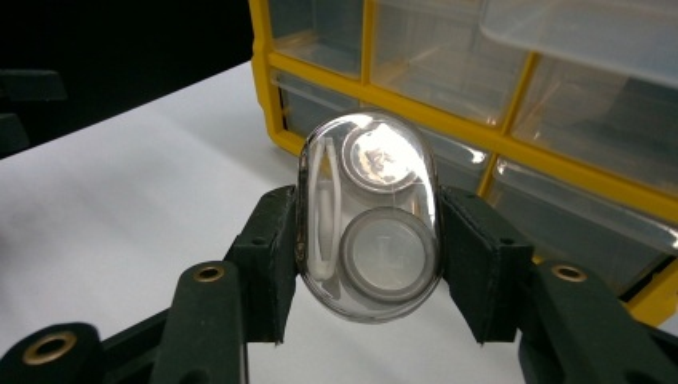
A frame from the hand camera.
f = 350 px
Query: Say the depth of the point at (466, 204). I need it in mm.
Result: About 85 mm
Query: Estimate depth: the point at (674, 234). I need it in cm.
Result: About 19.6 cm
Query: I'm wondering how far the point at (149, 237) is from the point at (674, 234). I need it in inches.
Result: About 15.6 in
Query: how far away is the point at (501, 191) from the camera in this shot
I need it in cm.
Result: About 26.3 cm
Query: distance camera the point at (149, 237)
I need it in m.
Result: About 0.331 m
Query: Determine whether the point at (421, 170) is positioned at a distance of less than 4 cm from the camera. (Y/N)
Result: N
